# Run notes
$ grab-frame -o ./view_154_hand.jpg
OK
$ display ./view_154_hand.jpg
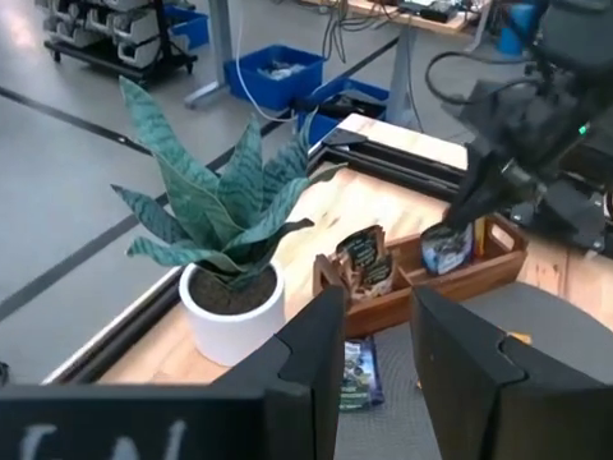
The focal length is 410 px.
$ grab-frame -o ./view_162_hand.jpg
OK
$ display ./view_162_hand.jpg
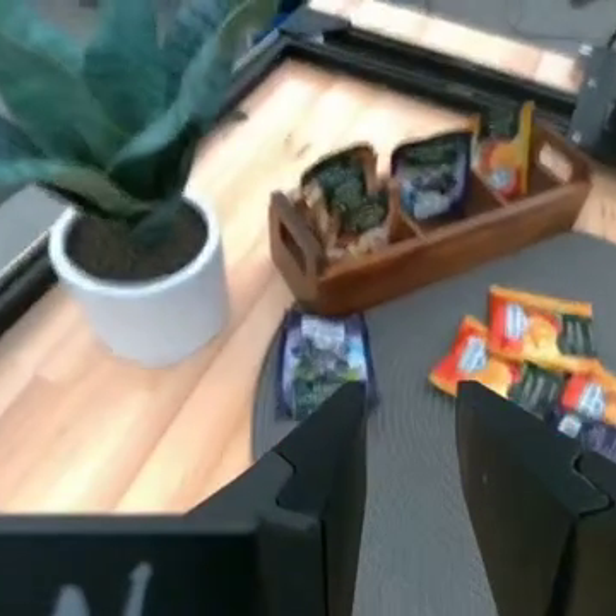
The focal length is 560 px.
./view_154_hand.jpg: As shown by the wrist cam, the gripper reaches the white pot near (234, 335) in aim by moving down.
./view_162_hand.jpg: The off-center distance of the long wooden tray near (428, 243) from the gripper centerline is 3.3 centimeters to the right.
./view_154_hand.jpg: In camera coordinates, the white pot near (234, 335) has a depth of 36.5 centimeters.
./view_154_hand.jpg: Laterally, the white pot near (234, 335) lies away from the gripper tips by 10.6 centimeters to the left.
